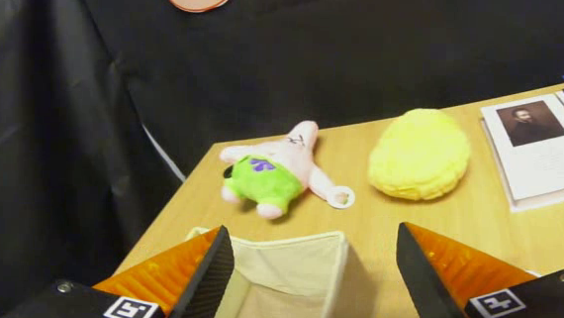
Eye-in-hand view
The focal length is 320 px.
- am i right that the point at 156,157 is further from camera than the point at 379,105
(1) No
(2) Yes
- 2
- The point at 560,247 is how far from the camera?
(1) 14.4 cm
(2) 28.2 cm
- 2
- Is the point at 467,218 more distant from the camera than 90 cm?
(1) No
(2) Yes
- 1
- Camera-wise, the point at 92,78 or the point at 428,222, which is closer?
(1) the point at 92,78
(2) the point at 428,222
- 2
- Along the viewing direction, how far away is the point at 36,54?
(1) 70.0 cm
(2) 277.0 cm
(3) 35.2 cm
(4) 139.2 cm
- 1
